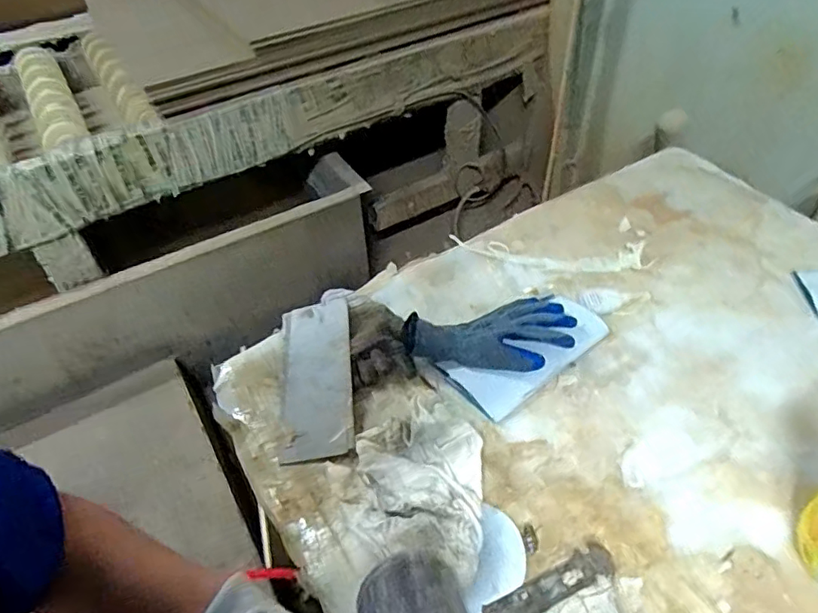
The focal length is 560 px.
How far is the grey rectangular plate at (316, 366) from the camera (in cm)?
74.1
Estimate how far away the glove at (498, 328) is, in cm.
75.3
